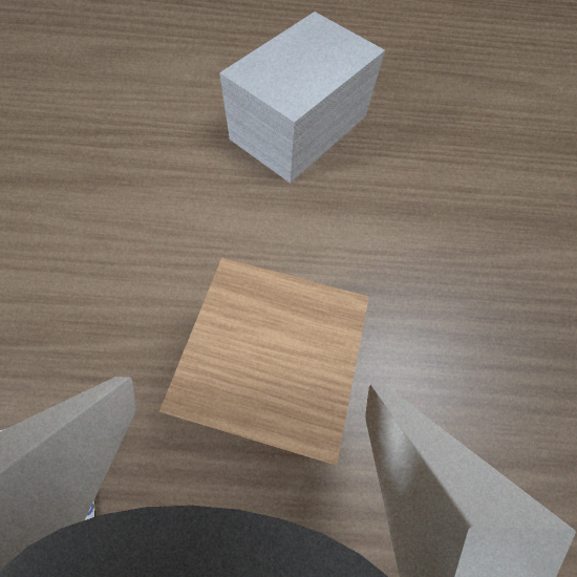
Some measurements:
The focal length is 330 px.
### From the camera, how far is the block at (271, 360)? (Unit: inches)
3.7 inches.

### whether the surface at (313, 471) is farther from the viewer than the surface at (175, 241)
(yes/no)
No.

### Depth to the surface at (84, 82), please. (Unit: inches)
8.1 inches.

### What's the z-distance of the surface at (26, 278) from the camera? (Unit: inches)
6.0 inches.

